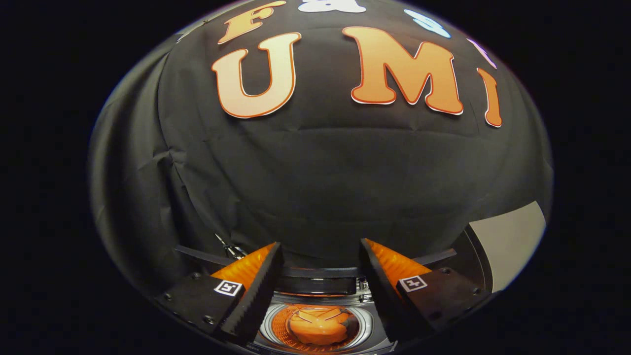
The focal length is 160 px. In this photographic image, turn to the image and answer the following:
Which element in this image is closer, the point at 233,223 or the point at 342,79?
the point at 342,79

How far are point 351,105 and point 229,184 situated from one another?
1.923ft

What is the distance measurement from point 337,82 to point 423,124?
284mm

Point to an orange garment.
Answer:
[318,328]

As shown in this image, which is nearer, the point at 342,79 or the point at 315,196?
the point at 342,79

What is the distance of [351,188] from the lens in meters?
0.528

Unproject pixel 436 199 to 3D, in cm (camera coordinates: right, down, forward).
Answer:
(46.5, 8.9, 50.6)

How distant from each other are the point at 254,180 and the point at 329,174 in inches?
11.34

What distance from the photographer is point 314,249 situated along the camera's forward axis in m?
0.764

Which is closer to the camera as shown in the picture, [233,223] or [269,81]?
[269,81]

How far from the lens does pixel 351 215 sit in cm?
59.5

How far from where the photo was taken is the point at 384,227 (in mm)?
614

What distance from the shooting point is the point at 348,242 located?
2.269ft

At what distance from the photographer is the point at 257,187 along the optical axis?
1.932ft

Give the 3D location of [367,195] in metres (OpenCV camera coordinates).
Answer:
(0.165, 0.060, 0.535)

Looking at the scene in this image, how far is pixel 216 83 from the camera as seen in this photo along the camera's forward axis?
0.355 meters

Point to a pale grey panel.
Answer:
[510, 242]

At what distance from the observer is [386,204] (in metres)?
0.546

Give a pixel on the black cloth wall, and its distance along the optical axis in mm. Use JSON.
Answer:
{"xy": [315, 172], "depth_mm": 513}

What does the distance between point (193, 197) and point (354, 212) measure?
0.677 meters
